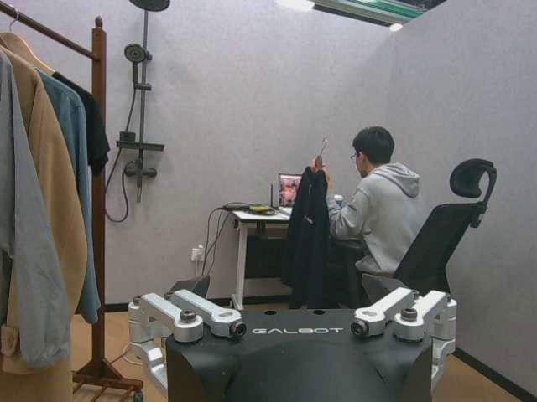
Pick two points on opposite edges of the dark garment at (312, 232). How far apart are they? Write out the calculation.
Actual span ≈ 20.2 cm
Edge pixels: (288, 232), (329, 232)
Span in pixels = 329 - 288 = 41 px
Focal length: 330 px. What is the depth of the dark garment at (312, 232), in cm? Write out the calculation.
Depth = focal length * actual span / span in pixels = 330 * 20.2 / 41 = 162.6 cm
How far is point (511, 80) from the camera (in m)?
1.70
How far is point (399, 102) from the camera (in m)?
2.51
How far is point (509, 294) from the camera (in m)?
1.67
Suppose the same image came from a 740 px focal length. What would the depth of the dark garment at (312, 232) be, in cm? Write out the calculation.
Depth = focal length * actual span / span in pixels = 740 * 20.2 / 41 = 364.6 cm
